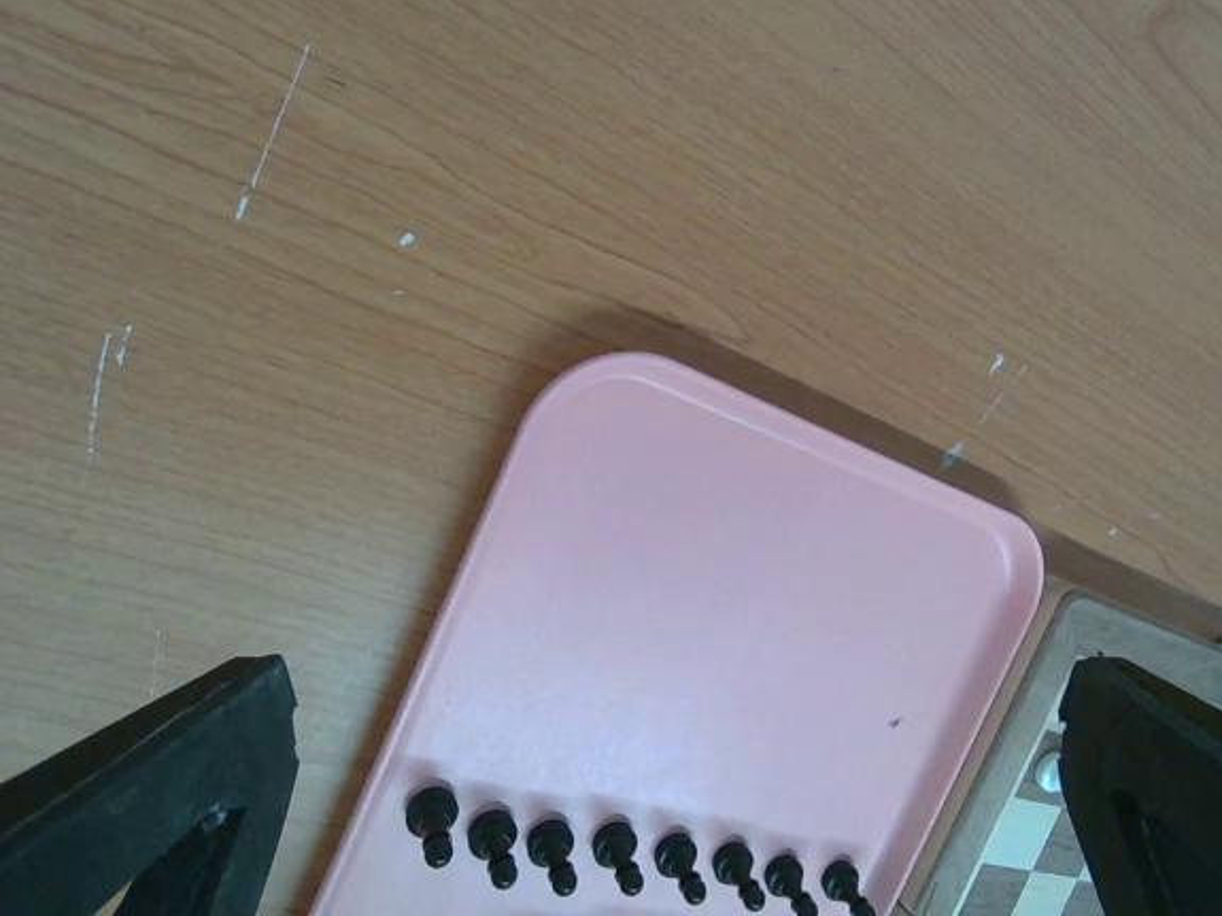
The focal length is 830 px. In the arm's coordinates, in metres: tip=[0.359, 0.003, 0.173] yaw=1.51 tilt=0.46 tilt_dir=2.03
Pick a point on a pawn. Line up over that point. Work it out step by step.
Pawn: at (494, 832)
Going straight down, the gripper lands at: (461, 421)
Offset right in the picture ~ 0.002 m
Offset up in the picture ~ -0.133 m
Picture right, in the arm's axes = (cos(yaw), sin(yaw)) = (cos(1.51), sin(1.51)) = (0.061, 0.998)
Picture up, in the arm's axes = (-sin(yaw), cos(yaw)) = (-0.998, 0.061)
Move = offset right * picture right + offset up * picture up = 0.002 * (0.061, 0.998) + (-0.133) * (-0.998, 0.061) = (0.133, -0.006) m
New position = tip + move = (0.359, 0.003) + (0.133, -0.006) = (0.492, -0.003) m
Distance to move = sqrt(0.133**2 + (-0.006)**2) = 0.133 m
Lined up before the move (within 0.02 m)? 0.133 >= 0.02, so no
